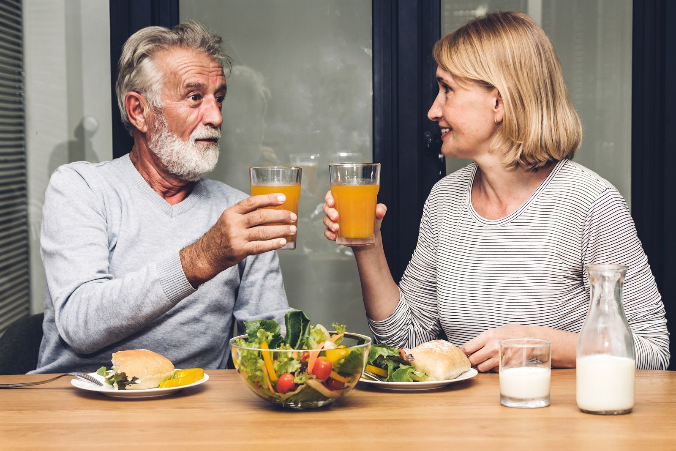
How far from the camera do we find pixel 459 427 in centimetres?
113

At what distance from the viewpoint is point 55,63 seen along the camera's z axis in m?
2.69

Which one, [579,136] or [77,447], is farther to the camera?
[579,136]

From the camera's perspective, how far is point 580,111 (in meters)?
2.70

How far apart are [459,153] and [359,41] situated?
872 mm

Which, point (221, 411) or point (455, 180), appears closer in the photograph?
point (221, 411)

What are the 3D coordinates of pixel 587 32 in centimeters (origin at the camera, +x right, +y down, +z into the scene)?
(97, -75, 269)

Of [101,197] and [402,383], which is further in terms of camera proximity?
[101,197]

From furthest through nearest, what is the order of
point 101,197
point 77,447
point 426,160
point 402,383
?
1. point 426,160
2. point 101,197
3. point 402,383
4. point 77,447

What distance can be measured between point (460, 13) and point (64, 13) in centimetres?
155

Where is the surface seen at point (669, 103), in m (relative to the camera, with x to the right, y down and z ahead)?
(1.24, -0.46, 2.59)

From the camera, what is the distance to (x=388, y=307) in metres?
1.96

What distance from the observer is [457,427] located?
1.13 metres

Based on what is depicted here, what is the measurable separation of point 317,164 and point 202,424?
5.48 feet

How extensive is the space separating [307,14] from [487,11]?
2.29 ft

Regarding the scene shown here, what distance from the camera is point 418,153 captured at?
8.71ft

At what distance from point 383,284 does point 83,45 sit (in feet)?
5.20

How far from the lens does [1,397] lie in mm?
1340

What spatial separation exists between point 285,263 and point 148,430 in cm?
162

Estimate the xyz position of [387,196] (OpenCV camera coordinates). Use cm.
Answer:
(19, -11, 268)

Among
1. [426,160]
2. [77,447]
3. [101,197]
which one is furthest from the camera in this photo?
[426,160]

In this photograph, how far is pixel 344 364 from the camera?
118 centimetres

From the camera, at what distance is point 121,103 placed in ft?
7.32
